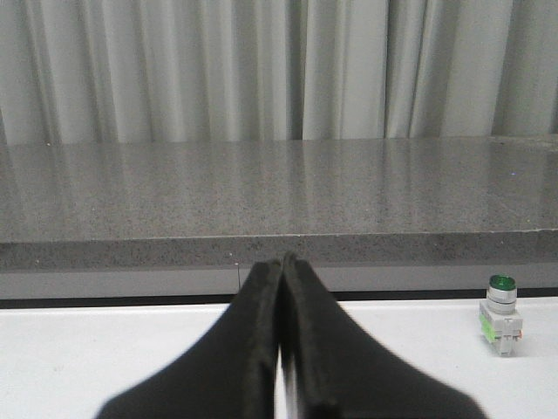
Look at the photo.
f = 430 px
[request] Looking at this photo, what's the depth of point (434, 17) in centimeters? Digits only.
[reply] 102.0
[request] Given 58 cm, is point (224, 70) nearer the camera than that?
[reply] no
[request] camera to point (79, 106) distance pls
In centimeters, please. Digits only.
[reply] 111.2
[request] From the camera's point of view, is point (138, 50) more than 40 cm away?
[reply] yes
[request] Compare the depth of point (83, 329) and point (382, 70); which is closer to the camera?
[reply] point (83, 329)
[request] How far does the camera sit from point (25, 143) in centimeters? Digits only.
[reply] 113.5
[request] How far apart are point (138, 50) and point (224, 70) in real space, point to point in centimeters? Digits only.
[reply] 22.3
